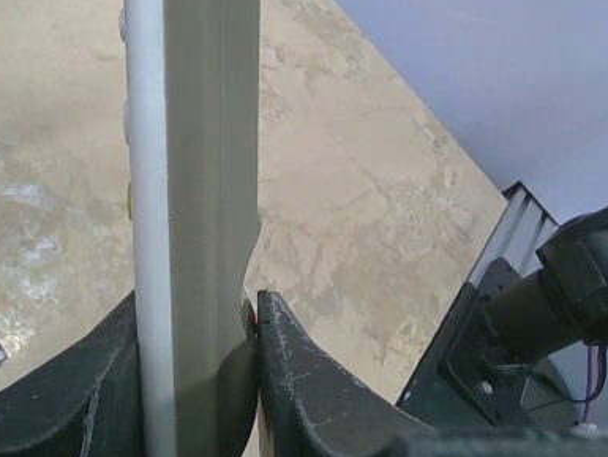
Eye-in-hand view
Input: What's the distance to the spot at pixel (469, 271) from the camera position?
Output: 0.601 m
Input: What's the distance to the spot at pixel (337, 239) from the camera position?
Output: 0.486 m
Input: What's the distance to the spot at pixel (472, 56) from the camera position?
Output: 0.751 m
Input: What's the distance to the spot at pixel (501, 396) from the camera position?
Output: 0.499 m
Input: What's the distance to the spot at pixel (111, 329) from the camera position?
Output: 0.110 m
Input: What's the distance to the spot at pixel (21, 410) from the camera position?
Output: 0.074 m
